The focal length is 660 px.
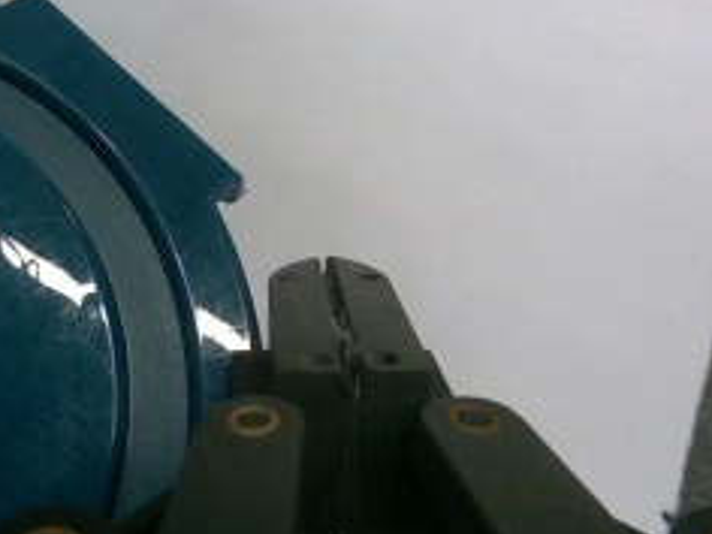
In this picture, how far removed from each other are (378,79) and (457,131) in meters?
0.029

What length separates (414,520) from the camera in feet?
0.256

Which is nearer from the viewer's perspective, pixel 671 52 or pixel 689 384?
pixel 689 384

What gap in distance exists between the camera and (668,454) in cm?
18.8

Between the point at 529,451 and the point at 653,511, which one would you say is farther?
the point at 653,511

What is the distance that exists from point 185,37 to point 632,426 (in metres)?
0.168

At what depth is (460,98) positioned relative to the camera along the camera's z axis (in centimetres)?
21.0

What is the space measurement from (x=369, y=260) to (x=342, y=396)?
0.337 feet

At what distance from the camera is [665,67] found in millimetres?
239

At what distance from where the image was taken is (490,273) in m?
0.192

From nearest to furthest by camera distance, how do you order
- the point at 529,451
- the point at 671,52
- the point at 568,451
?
the point at 529,451, the point at 568,451, the point at 671,52

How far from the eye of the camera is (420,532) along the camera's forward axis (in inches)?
3.01

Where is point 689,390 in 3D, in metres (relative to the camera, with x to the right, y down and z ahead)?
(0.092, 0.035, 0.197)

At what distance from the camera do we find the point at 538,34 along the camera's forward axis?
0.748 feet

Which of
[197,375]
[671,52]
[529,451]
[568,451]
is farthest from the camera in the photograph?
[671,52]

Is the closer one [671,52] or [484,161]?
[484,161]

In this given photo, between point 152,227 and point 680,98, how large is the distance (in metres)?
0.189

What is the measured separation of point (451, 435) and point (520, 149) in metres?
0.154

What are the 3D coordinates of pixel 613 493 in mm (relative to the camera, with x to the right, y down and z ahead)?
(66, 59, 180)

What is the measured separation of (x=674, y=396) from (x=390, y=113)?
0.373 ft

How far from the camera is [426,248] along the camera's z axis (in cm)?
19.0

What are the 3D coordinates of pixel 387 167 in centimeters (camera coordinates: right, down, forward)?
(0.8, -2.9, 19.5)

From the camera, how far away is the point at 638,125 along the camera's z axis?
0.226m
